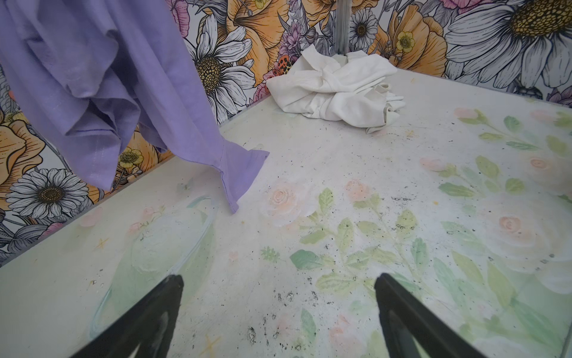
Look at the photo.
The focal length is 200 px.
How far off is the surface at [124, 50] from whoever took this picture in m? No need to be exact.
It's about 0.21 m away.
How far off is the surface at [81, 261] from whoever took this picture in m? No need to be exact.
It's about 0.41 m away.
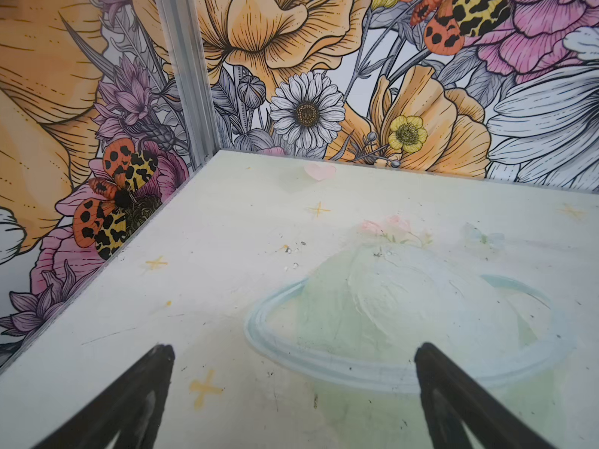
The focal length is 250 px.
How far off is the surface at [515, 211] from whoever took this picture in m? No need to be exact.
It's about 0.33 m away.
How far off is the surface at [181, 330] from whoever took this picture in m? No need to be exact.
It's about 0.21 m away.
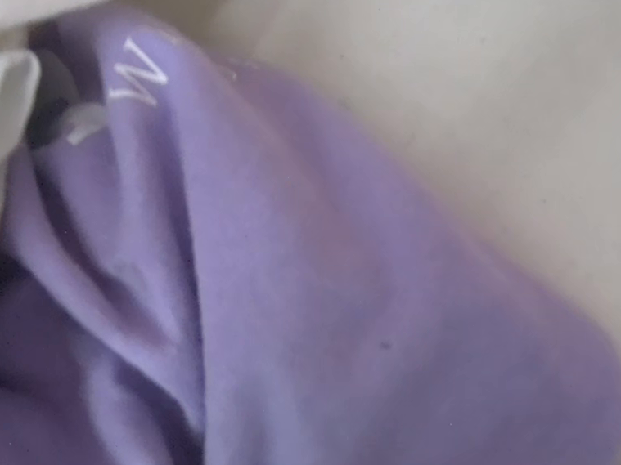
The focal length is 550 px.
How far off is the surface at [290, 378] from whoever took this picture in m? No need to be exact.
It's about 0.08 m away.
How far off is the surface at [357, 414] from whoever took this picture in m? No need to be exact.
It's about 0.08 m away.
